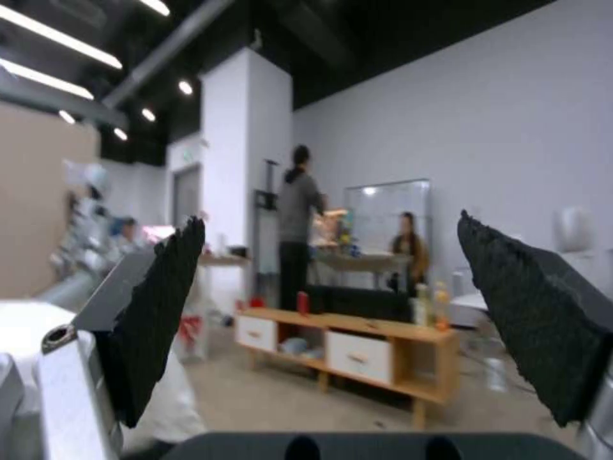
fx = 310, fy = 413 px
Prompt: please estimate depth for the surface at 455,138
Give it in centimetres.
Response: 209

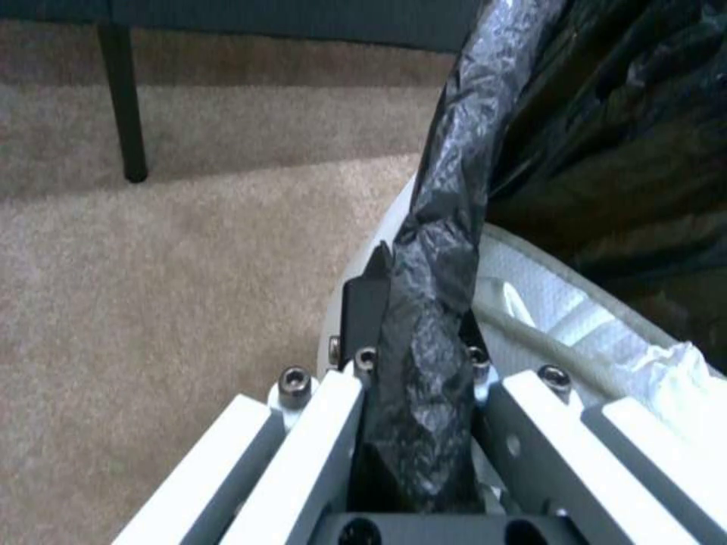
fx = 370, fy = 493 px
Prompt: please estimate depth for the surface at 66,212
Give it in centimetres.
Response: 41

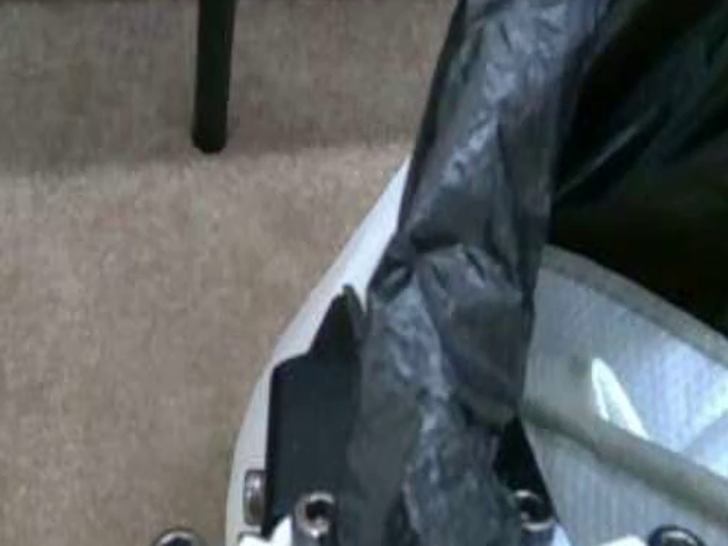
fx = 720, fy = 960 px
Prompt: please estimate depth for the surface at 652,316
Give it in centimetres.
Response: 21

